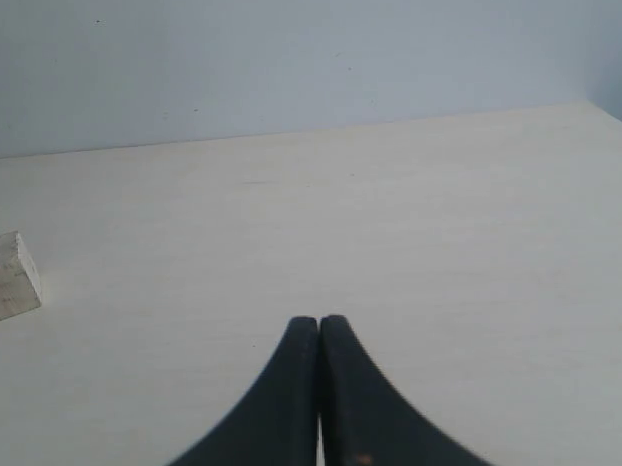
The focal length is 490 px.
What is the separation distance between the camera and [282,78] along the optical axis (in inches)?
25.56

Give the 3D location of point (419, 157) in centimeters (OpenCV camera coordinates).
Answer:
(13.2, -9.2, 59.5)

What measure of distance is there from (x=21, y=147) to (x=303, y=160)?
40.3cm

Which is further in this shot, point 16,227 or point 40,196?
point 40,196

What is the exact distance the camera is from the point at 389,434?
0.232 feet

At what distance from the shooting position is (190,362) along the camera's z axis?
35.7 centimetres

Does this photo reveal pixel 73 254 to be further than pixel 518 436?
Yes

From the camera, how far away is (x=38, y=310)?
0.42m

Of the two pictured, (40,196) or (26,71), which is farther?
(26,71)

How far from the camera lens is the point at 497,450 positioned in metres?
0.28

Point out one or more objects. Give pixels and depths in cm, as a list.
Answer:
- wood cube (14, 276): 40.0 cm

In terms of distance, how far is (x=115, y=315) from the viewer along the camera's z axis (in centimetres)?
40.5

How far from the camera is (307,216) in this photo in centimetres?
50.5

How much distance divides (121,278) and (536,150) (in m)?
0.48

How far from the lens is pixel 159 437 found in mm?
310

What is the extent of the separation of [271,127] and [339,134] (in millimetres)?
98

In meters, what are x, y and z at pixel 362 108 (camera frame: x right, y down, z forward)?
(0.072, -0.173, 0.680)

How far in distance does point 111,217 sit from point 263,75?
10.59 inches
